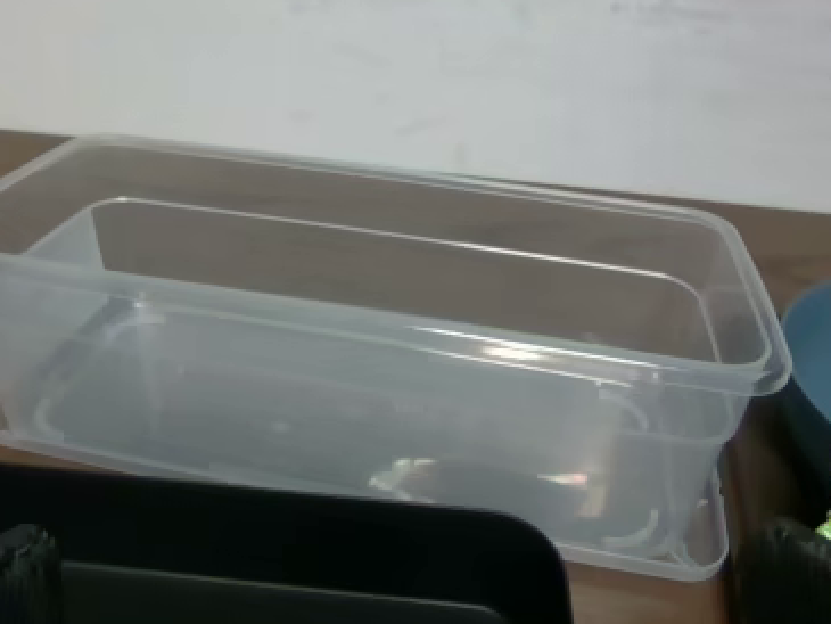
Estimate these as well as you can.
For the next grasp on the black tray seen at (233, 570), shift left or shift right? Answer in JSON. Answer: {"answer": "left"}
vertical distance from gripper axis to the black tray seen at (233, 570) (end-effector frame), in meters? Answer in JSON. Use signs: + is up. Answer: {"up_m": -0.139}
